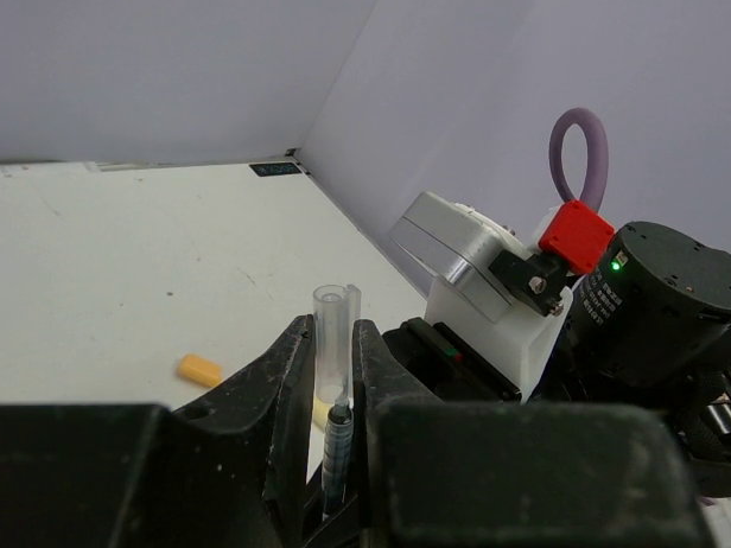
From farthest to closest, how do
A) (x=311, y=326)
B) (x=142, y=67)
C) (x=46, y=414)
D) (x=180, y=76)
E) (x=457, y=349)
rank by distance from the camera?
(x=180, y=76)
(x=142, y=67)
(x=457, y=349)
(x=311, y=326)
(x=46, y=414)

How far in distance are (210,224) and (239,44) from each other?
0.859 feet

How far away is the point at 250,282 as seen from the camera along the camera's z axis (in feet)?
1.988

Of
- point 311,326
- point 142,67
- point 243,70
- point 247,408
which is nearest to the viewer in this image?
point 247,408

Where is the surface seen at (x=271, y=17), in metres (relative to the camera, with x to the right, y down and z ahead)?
(-0.135, -0.369, 0.663)

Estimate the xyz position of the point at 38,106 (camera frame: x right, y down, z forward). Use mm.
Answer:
(-380, -195, 526)

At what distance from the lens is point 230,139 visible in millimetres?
788

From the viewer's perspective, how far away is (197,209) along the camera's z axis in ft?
2.141

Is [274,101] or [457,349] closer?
[457,349]

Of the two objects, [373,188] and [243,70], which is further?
[373,188]

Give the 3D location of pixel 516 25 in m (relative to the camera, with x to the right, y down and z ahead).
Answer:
(0.217, -0.356, 0.671)

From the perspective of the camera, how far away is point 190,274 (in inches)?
22.13

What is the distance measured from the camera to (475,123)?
2.414ft

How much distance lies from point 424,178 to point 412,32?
0.235 meters

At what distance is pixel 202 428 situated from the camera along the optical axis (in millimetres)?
41

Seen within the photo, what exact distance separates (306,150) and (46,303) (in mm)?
602

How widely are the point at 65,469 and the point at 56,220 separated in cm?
59.4

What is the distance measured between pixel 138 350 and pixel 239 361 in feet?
0.345

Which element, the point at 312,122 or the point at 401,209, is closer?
the point at 401,209

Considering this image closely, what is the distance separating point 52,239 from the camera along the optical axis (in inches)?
19.55

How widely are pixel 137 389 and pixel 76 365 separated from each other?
0.057 meters

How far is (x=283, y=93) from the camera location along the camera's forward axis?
31.22 inches

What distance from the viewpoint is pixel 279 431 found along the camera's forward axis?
0.077 meters
